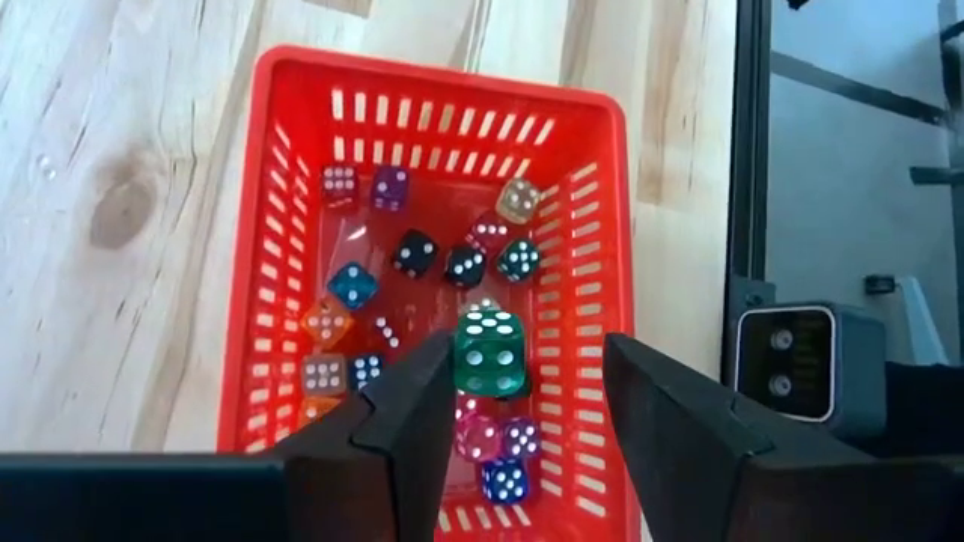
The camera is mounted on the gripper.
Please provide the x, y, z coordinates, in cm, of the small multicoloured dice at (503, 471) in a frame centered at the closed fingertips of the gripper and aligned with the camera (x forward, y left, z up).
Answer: [6.7, 0.3, -5.2]
